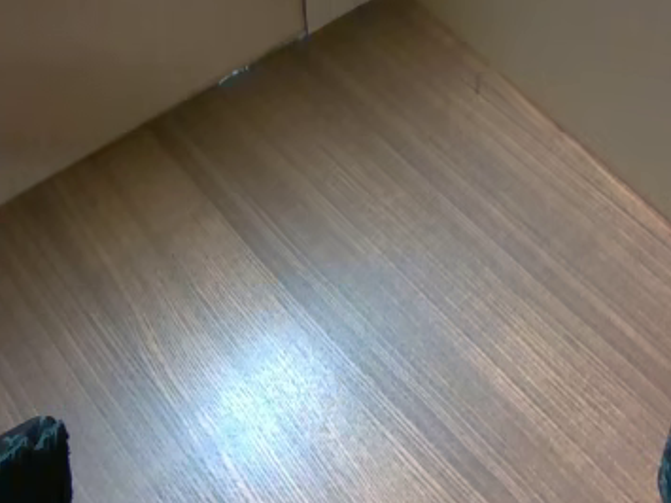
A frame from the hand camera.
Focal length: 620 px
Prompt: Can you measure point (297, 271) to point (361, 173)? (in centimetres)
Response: 10.4 cm.

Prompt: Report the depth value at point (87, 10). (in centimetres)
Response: 44.7 cm.

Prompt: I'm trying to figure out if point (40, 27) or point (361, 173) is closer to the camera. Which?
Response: Point (40, 27).

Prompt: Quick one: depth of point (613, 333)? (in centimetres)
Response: 44.1 cm.

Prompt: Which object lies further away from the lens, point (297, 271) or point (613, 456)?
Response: Point (297, 271).

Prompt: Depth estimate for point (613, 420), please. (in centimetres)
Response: 41.3 cm.

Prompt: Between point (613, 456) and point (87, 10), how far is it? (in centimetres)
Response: 48.2 cm.

